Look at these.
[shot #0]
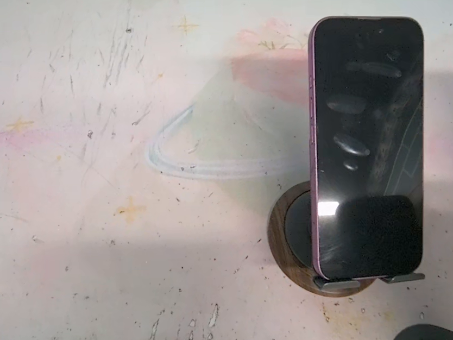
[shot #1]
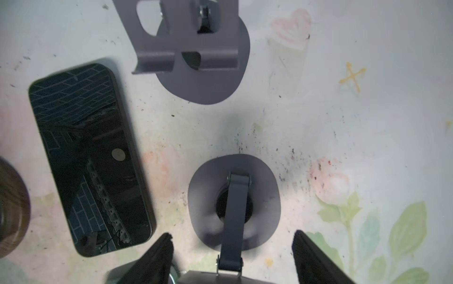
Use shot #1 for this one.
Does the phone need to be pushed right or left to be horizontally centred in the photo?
right

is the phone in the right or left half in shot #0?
right

